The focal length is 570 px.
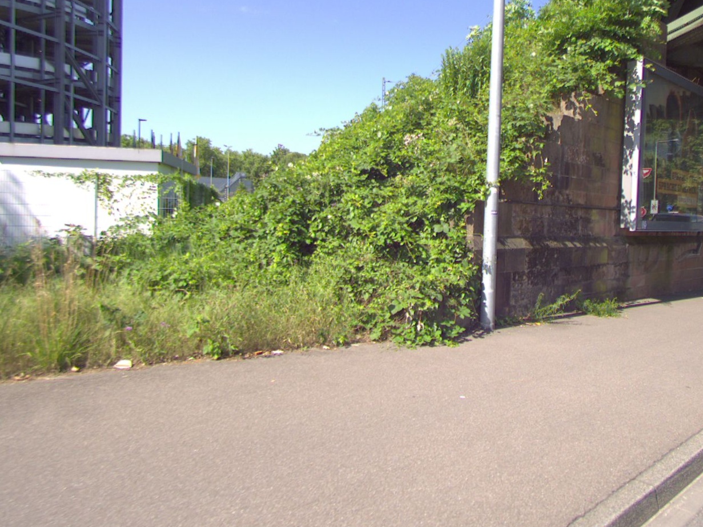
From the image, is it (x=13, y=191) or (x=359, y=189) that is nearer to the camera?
(x=359, y=189)

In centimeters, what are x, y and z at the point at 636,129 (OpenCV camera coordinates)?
(472, -212, 897)

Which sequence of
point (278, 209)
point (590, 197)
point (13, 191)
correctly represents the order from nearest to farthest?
point (278, 209) < point (590, 197) < point (13, 191)

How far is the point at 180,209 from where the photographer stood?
12.1m

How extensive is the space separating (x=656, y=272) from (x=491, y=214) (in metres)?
5.40

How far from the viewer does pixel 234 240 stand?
8106 millimetres

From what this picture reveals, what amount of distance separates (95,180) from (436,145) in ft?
22.4

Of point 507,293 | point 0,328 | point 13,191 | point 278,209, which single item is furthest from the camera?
point 13,191

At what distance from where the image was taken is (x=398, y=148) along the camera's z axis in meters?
8.48

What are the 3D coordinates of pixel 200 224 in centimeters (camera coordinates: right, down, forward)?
(-233, -60, 900)

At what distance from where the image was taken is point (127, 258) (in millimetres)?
8771

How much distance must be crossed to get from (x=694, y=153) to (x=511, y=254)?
237 inches

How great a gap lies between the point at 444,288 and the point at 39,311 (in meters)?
3.87

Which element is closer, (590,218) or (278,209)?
(278,209)

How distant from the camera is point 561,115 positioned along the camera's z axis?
796cm

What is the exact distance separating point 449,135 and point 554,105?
1866 mm

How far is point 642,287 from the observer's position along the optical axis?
9845mm

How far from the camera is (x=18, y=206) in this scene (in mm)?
11840

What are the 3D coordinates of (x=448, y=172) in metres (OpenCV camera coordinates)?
(1.37, -1.24, 7.87)

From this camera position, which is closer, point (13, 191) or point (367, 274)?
point (367, 274)

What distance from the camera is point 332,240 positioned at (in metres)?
7.17

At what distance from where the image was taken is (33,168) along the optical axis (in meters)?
11.8

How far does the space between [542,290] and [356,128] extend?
497 centimetres
